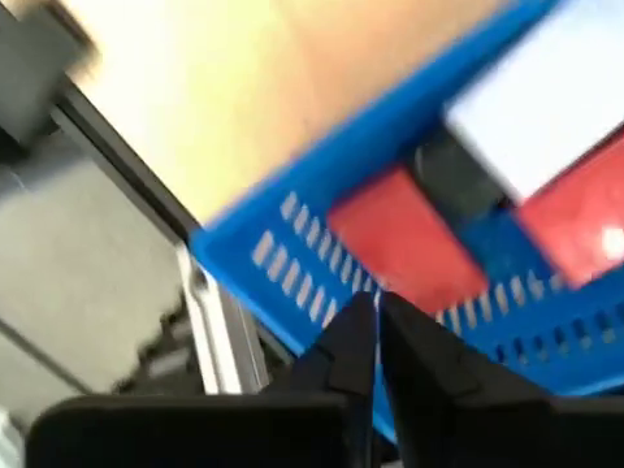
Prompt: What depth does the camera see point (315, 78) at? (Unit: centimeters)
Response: 14.7 cm

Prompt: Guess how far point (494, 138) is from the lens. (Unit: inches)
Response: 4.4 in

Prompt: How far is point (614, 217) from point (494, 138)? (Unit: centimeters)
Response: 4.4 cm

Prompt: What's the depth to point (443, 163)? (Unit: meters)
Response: 0.143 m

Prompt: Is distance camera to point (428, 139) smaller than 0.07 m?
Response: no

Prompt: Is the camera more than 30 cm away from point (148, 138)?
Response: no

